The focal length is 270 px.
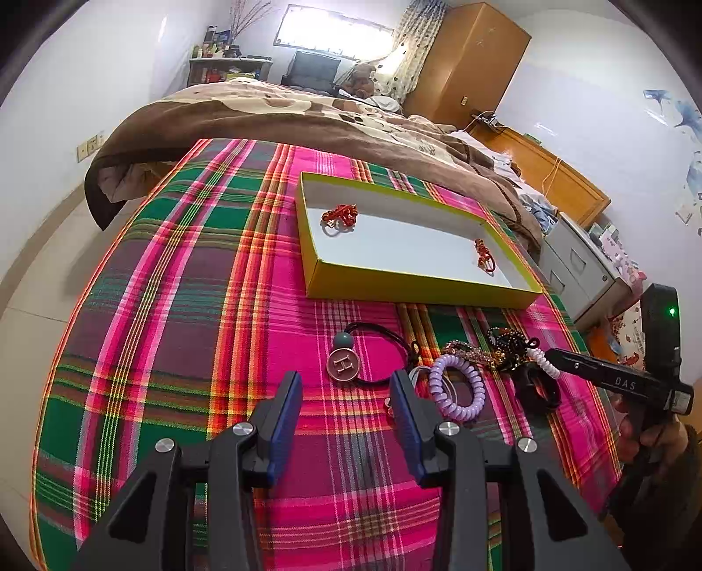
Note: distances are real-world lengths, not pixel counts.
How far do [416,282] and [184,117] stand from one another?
0.766 m

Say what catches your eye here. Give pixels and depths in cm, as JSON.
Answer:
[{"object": "plaid cloth", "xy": [176, 308], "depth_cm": 14.8}, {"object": "yellow-walled shallow box", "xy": [422, 288], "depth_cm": 20.8}]

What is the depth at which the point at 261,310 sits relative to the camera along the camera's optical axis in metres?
0.170

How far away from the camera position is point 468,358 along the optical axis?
189 mm

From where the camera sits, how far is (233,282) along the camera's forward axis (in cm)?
17.8

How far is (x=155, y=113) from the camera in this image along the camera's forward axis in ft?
1.624

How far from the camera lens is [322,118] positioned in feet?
2.584

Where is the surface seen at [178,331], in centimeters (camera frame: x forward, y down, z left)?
(13.8, 2.6, 10.5)

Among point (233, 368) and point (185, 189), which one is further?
point (185, 189)

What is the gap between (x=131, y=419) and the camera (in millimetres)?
91

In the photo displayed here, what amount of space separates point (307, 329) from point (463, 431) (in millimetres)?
122

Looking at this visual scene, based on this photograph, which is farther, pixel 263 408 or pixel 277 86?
pixel 277 86

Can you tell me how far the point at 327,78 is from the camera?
6.896ft

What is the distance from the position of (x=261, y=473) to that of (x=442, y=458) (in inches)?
2.10

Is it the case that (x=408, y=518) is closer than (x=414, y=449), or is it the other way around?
(x=414, y=449)

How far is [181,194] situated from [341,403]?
249mm

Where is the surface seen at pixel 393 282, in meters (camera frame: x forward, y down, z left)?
(0.194, -0.003, -0.031)

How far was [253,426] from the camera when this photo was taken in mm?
73
